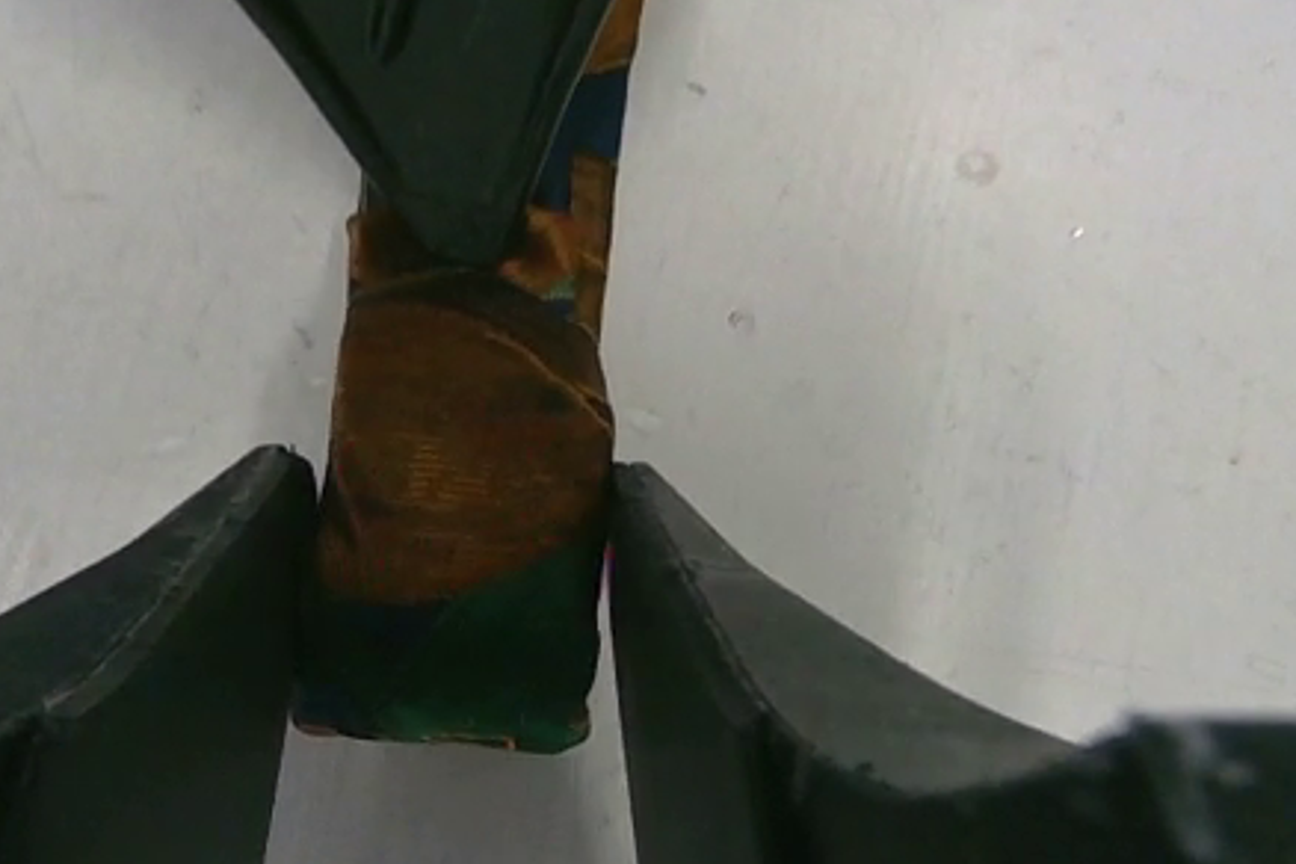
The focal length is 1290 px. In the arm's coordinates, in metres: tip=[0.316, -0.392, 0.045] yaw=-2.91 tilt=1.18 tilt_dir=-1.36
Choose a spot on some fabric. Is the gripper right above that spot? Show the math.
Fabric: at (471, 424)
Where the gripper would land: (451, 484)
Gap right in the picture ≈ 0.001 m
Gap up in the picture ≈ 0.005 m
Picture right, in the arm's axes = (cos(yaw), sin(yaw)) = (cos(-2.91), sin(-2.91)) = (-0.973, -0.230)
Picture up, in the arm's axes = (-sin(yaw), cos(yaw)) = (0.230, -0.973)
Move = gap right × picture right + gap up × picture up = 0.001 × (-0.973, -0.230) + 0.005 × (0.230, -0.973) = (0.000, -0.005) m
Target = tip + move = (0.316, -0.392) + (0.000, -0.005) = (0.316, -0.397) m
Distance to move = √(0.000² + (-0.005)²) = 0.005 m
Lined up (within 0.02 m)? 0.005 < 0.02, so yes
